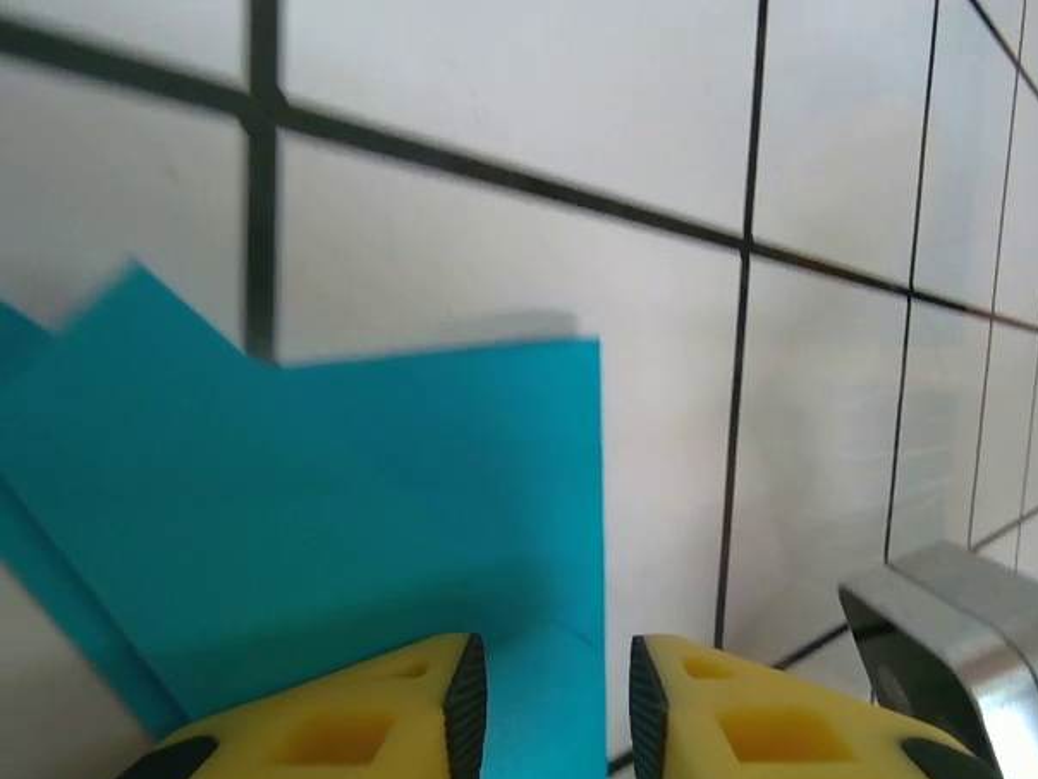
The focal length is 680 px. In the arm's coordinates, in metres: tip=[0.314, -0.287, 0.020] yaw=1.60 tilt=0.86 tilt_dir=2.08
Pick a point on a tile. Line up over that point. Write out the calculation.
Tile: pixel (631, 110)
Going straight down, the gripper lands at: (505, 641)
Error right in the image: about 0.028 m
Error up in the image: about 0.082 m
Image right, in the arm's axes = (cos(yaw), sin(yaw)) = (cos(1.60), sin(1.60)) = (-0.029, 1.000)
Image up, in the arm's axes = (-sin(yaw), cos(yaw)) = (-1.000, -0.029)
Move = error right * image right + error up * image up = 0.028 * (-0.029, 1.000) + 0.082 * (-1.000, -0.029) = (-0.083, 0.026) m
Goal = tip + move = (0.314, -0.287) + (-0.083, 0.026) = (0.231, -0.261) m
Distance to move = sqrt((-0.083)^2 + 0.026^2) = 0.087 m
Lined up to begin with (within 0.02 m)? 0.087 >= 0.02, so no
